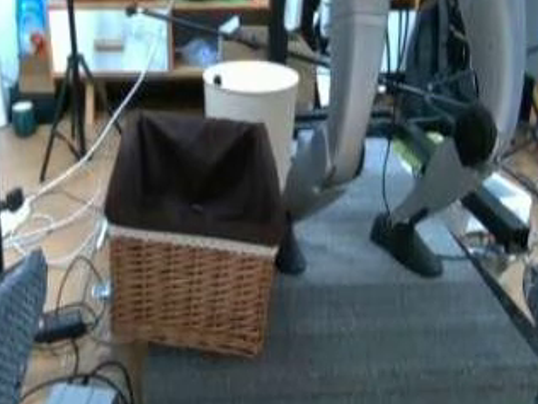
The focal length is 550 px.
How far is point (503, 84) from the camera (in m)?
1.04
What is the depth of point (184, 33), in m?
2.29
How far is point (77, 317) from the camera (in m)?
1.34
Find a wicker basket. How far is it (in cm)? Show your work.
Location: (191, 249)
Opposite edges: (111, 283), (268, 303)
Size in the image = sqrt((268 - 111)^2 + (303 - 283)^2) = 158 px
True size: about 29.3 cm
Distance from the camera = focal length * true size / size in the image = 550 * 29.3 / 158 = 102.0 cm
